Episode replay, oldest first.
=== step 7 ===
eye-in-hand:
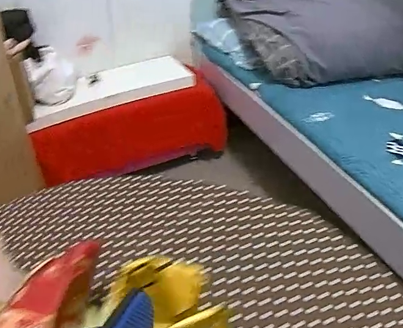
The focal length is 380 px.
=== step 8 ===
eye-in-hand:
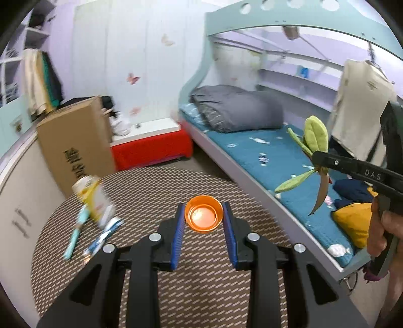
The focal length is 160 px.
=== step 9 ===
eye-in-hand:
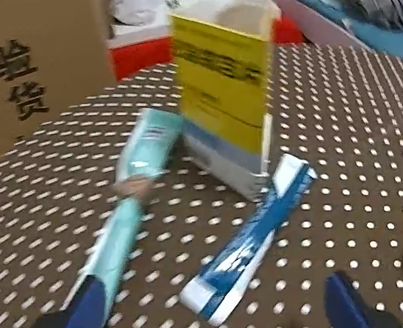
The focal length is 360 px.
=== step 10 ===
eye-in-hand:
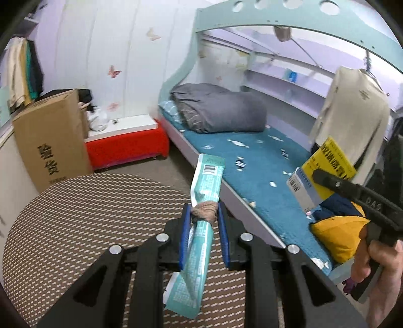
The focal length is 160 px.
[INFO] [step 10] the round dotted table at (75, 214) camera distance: 225 mm.
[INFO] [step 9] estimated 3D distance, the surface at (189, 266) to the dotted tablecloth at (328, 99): 171 mm.
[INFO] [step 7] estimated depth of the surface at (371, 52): 1208 mm.
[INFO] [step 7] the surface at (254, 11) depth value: 1345 mm.
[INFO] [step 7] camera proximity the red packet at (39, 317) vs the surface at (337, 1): The red packet at (39, 317).
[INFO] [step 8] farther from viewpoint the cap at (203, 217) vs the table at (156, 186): The table.
